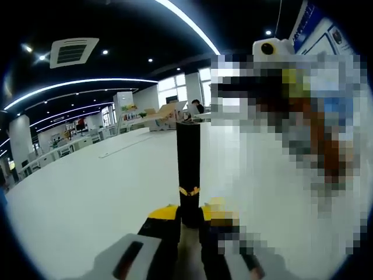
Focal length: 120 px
<question>is the camera less than 0.2 m away from the spot at pixel (269, 228)
Return a boolean.</question>
<answer>true</answer>
<question>Camera-to-spot at pixel (164, 131) range (meters)? Number only.</question>
<answer>0.766</answer>
<question>camera to the spot at pixel (204, 168) distance pls
Use meters. Number only.</question>
<answer>0.236</answer>
<question>camera distance: the spot at pixel (128, 149) less than the spot at pixel (191, 98)? Return a boolean.</question>
<answer>true</answer>
<question>So how far away from us is the spot at pixel (196, 89) in this picture (meters)? Number only.</question>
<answer>4.885</answer>
<question>How far is the spot at pixel (197, 81) from me, looking through this camera (meters)? Number only.</question>
<answer>4.756</answer>
